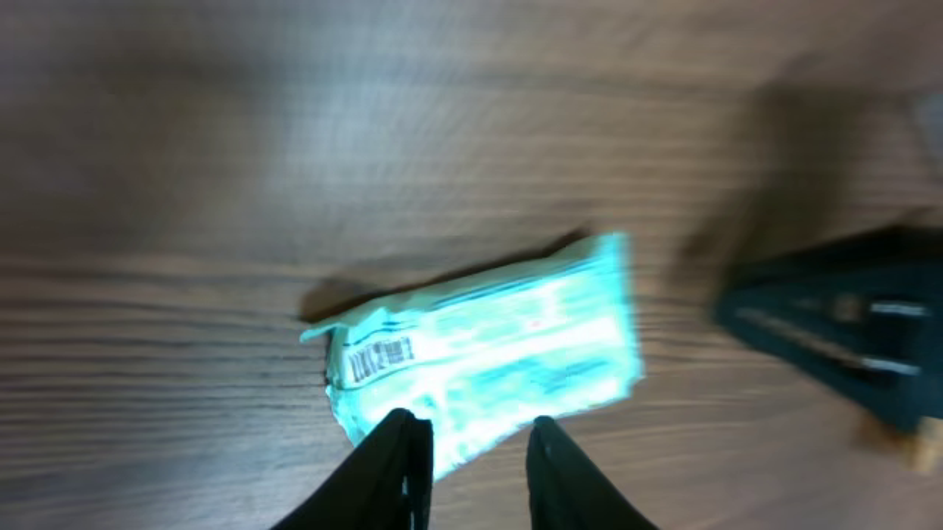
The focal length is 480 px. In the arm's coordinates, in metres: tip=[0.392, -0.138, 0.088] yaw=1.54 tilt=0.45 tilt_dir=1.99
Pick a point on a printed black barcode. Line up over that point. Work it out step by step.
Printed black barcode: pixel (385, 354)
Going straight down, the gripper lands at: (371, 298)
Gap right in the picture ≈ 0.003 m
Gap up in the picture ≈ -0.017 m
Picture right, in the arm's axes = (cos(yaw), sin(yaw)) = (cos(1.54), sin(1.54)) = (0.031, 1.000)
Picture up, in the arm's axes = (-sin(yaw), cos(yaw)) = (-1.000, 0.031)
Move = gap right * picture right + gap up * picture up = 0.003 * (0.031, 1.000) + (-0.017) * (-1.000, 0.031) = (0.017, 0.002) m
New position = tip + move = (0.392, -0.138) + (0.017, 0.002) = (0.409, -0.136) m
Distance to move = sqrt(0.017^2 + 0.002^2) = 0.017 m
Lined up to begin with (within 0.02 m)? 0.017 < 0.02, so yes
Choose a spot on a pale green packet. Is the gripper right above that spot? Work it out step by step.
Pale green packet: pixel (492, 348)
Going straight down, the gripper lands at: (371, 298)
Gap right in the picture ≈ 0.043 m
Gap up in the picture ≈ -0.021 m
Picture right, in the arm's axes = (cos(yaw), sin(yaw)) = (cos(1.54), sin(1.54)) = (0.031, 1.000)
Picture up, in the arm's axes = (-sin(yaw), cos(yaw)) = (-1.000, 0.031)
Move = gap right * picture right + gap up * picture up = 0.043 * (0.031, 1.000) + (-0.021) * (-1.000, 0.031) = (0.022, 0.042) m
New position = tip + move = (0.392, -0.138) + (0.022, 0.042) = (0.414, -0.096) m
Distance to move = sqrt(0.022^2 + 0.042^2) = 0.047 m
Lined up (within 0.02 m)? 0.047 >= 0.02, so no
